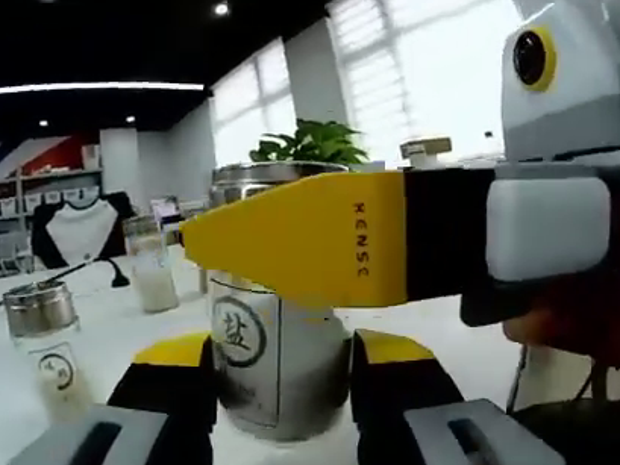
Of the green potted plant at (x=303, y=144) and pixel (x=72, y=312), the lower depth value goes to pixel (x=72, y=312).
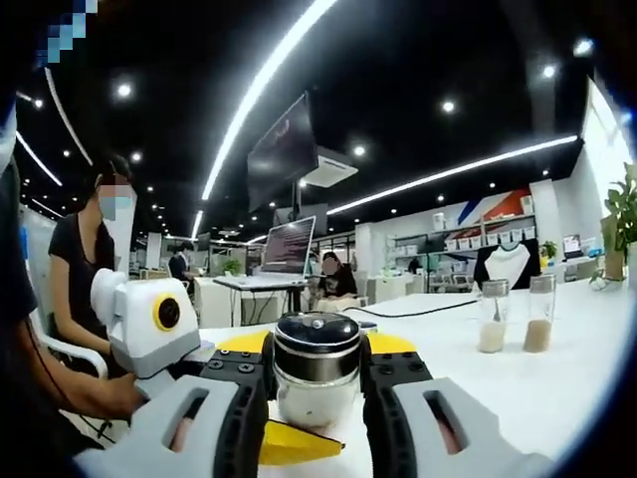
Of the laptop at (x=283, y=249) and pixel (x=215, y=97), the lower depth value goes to the laptop at (x=283, y=249).
